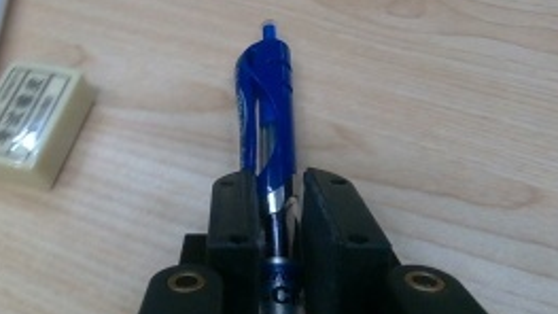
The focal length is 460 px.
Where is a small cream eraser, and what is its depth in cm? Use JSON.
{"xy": [26, 126], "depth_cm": 11.7}
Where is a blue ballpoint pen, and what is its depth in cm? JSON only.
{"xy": [266, 109], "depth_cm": 10.9}
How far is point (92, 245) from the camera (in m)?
0.12
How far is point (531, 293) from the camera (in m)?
0.10
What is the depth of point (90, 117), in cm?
13.3
